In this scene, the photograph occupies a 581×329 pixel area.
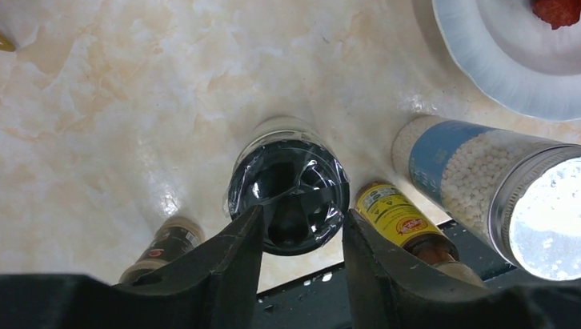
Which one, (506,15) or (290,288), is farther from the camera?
(290,288)

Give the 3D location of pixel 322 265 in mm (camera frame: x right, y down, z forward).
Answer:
(28, 89, 302)

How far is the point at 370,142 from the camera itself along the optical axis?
279 mm

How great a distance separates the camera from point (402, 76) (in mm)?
268

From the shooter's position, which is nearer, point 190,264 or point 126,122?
point 190,264

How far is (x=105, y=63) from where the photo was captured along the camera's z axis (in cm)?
26.0

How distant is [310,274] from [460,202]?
0.547 ft

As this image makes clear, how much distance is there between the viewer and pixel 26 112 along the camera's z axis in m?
0.265

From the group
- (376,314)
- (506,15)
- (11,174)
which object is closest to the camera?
(376,314)

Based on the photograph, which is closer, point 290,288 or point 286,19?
point 286,19

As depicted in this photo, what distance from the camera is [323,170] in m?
0.166

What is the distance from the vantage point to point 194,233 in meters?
0.279

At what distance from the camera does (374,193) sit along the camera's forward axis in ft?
0.852

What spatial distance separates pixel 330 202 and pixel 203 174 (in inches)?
5.61

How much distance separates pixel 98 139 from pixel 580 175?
0.984 ft

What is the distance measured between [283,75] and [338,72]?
4.2cm

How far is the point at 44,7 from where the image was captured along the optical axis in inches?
9.84

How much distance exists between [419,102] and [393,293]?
237 mm

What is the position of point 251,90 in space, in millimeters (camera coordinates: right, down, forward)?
(-30, -56, 267)

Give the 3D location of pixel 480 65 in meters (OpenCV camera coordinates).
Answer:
(0.129, -0.067, 0.231)

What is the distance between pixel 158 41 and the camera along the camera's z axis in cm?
25.7

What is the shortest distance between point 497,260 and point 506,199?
0.664 ft

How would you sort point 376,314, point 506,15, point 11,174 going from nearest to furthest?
point 376,314 < point 506,15 < point 11,174
